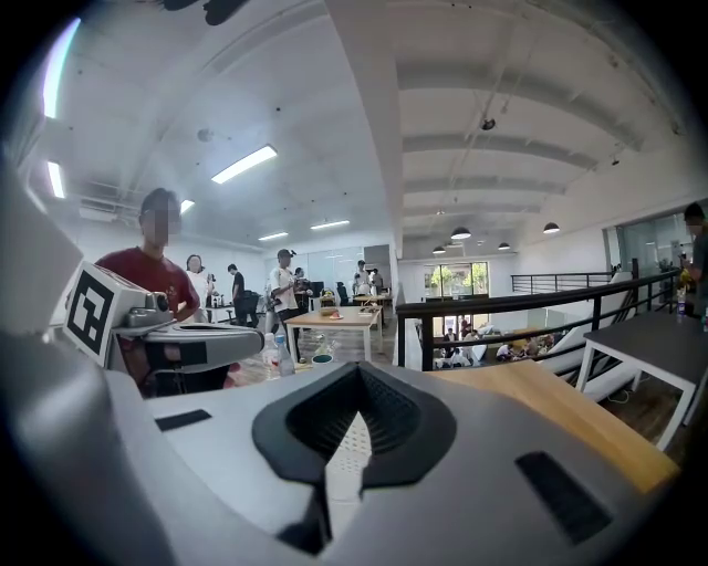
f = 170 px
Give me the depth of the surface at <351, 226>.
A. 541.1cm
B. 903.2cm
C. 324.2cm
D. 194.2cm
A. 541.1cm
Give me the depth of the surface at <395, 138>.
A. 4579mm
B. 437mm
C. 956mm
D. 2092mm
C. 956mm
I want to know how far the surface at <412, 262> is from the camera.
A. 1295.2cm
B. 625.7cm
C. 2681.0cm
B. 625.7cm
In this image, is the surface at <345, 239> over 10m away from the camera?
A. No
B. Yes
A. No
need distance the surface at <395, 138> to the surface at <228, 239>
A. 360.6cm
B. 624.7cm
B. 624.7cm
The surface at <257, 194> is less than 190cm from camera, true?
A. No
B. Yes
A. No
